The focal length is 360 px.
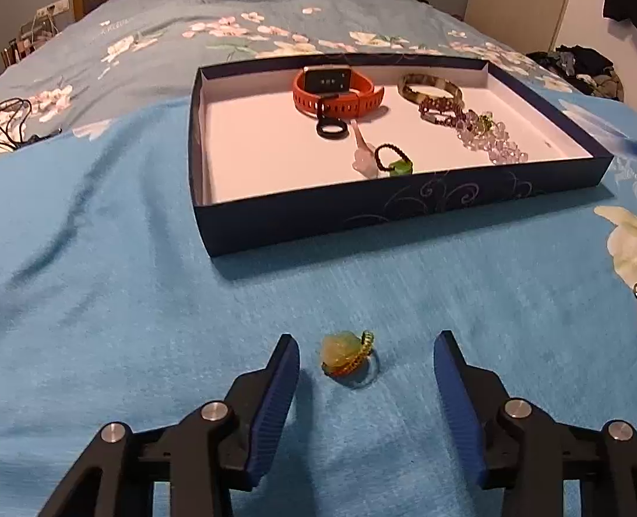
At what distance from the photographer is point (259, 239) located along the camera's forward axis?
0.17 meters

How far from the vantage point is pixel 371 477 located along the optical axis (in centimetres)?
10.7

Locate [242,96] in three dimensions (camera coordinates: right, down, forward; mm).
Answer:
(-68, -138, 282)

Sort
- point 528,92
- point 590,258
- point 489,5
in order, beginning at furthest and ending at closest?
point 489,5 > point 528,92 > point 590,258

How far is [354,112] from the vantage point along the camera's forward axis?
0.836 ft

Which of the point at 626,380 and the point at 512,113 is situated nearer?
the point at 626,380

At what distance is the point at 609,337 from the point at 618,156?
0.846ft

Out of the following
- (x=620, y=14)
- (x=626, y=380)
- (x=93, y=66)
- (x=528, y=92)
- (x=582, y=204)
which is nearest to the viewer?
(x=626, y=380)

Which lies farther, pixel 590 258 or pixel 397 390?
pixel 590 258

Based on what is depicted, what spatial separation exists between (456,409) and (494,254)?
0.12 m

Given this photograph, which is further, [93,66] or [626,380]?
[93,66]

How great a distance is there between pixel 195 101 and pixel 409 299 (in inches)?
7.65

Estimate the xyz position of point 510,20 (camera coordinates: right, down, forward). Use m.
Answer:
(1.170, -1.540, 1.675)

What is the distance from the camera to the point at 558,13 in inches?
51.20

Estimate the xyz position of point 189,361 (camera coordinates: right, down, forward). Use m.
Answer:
(-0.053, 0.041, 0.135)

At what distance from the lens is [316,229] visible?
0.582ft

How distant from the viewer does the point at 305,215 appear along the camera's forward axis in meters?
0.17

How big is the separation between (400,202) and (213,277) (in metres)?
0.10

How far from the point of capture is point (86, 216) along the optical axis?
186 millimetres

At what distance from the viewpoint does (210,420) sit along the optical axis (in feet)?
0.24

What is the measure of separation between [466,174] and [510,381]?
0.353ft

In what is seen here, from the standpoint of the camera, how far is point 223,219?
0.15m

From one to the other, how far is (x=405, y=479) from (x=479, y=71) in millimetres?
381
